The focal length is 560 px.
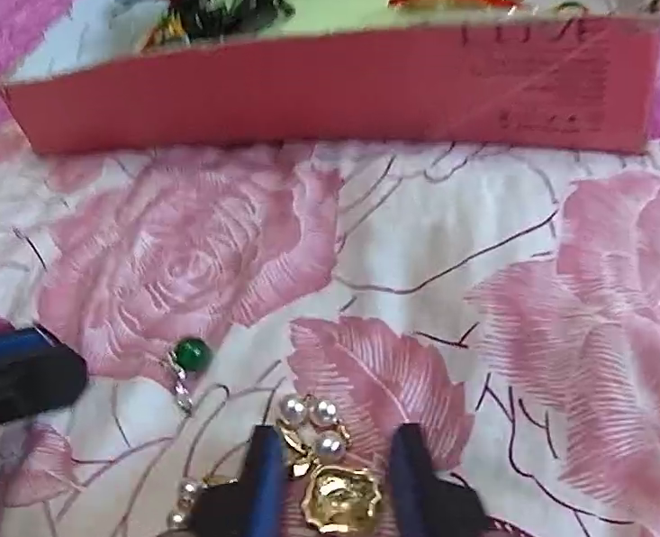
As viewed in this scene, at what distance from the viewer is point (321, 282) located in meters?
0.155

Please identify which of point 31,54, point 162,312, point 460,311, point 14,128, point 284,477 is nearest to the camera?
point 284,477

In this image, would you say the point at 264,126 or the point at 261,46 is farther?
the point at 264,126

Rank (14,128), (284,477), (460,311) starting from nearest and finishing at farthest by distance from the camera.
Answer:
(284,477) → (460,311) → (14,128)

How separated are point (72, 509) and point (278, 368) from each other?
6.6 centimetres

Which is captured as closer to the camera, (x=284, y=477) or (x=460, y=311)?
(x=284, y=477)

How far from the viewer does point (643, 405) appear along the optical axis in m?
0.107

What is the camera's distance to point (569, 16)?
0.133 meters

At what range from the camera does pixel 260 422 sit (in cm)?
13.2

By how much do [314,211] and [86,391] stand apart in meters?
0.088

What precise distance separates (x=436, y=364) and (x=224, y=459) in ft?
0.184

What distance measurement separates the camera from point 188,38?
0.849ft

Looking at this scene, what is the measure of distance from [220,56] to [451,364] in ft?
0.400

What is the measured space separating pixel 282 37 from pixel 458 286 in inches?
3.63

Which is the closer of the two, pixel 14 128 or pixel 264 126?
pixel 264 126

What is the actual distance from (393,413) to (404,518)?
34 millimetres

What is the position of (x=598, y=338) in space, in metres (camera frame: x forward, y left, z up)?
(0.121, -0.064, -0.016)

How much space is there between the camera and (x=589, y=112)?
156mm

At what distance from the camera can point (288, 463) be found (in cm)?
12.1

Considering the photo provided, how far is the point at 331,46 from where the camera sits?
16.0cm

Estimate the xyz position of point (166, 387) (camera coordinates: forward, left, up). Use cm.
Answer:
(14.3, 4.5, -3.2)

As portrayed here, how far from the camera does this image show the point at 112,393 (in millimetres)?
143

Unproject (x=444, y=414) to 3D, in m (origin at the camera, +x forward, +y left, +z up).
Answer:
(0.120, -0.026, -0.033)
